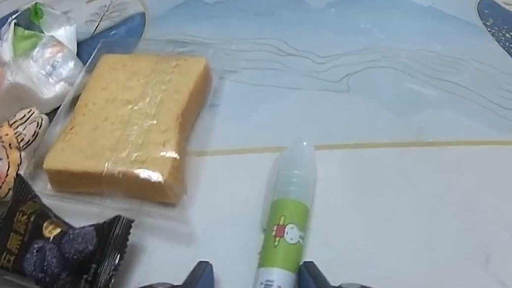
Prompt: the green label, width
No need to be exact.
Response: Close to 18 mm.

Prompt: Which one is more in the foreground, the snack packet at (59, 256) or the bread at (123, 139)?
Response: The snack packet is closest.

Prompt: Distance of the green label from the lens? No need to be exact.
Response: About 163 mm from the camera.

